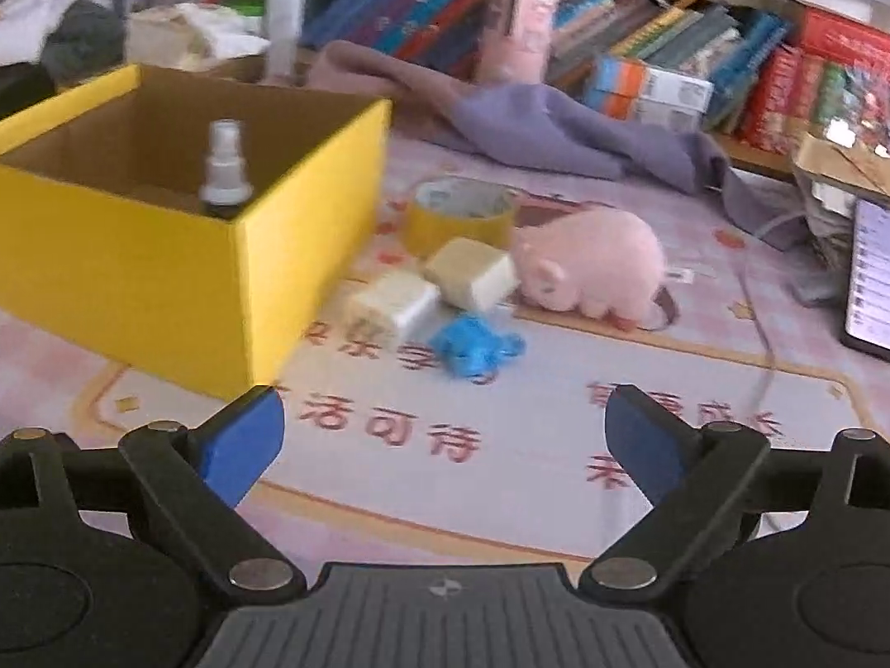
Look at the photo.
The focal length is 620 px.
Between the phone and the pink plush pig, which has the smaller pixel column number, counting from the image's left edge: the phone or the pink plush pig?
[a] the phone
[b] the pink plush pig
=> b
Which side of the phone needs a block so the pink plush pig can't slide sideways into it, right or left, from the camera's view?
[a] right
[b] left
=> b
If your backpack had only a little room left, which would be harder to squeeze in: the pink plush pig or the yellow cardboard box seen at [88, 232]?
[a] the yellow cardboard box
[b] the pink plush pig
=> a
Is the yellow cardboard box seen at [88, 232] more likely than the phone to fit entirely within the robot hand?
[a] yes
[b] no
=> b
